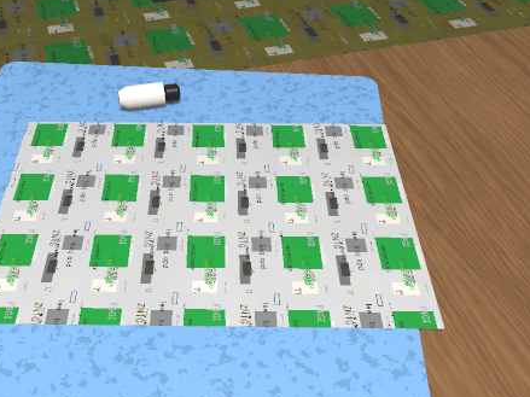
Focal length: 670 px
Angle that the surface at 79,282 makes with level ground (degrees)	0
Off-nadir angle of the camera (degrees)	48
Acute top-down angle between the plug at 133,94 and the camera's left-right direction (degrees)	16
